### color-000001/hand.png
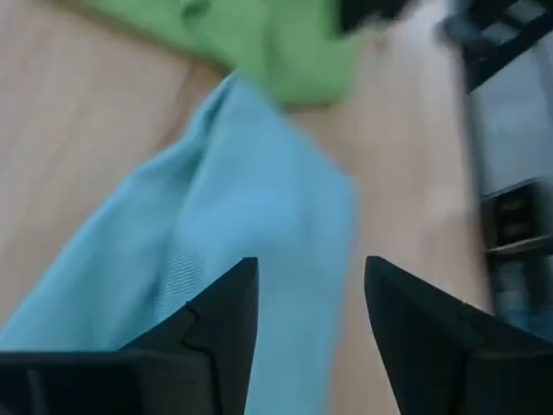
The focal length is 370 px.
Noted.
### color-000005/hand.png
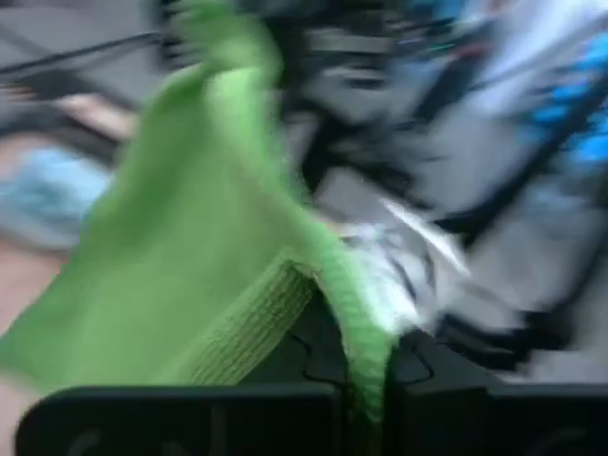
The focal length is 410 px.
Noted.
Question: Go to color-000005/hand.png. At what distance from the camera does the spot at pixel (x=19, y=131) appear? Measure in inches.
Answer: Roughly 25.9 in from the viewpoint.

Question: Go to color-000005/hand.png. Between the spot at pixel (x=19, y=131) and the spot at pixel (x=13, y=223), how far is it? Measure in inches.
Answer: Straight line: 9.7 in.

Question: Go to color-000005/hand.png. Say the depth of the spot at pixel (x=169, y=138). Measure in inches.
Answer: It's about 6.8 in away.

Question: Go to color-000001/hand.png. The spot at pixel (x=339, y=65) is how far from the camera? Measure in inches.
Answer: Maybe 10.7 in.

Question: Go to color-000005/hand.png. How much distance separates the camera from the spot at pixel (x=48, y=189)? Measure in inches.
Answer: Close to 19.9 in.

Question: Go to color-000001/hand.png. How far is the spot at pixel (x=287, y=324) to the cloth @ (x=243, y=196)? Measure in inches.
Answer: The distance is about 2.4 in.

